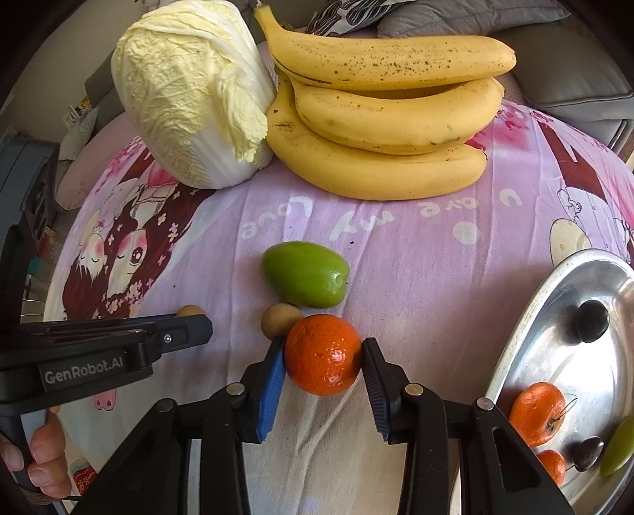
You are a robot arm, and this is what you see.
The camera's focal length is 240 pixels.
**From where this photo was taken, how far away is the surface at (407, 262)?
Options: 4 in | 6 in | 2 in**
6 in

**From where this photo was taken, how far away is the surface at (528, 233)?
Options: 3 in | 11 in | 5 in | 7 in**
5 in

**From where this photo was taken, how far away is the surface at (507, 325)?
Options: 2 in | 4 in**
4 in

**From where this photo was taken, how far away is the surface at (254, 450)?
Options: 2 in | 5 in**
5 in

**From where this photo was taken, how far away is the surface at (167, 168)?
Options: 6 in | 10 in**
6 in

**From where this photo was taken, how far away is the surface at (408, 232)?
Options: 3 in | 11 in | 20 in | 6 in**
6 in

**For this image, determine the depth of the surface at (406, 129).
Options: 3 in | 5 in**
5 in

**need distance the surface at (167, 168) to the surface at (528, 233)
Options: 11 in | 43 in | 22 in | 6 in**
11 in

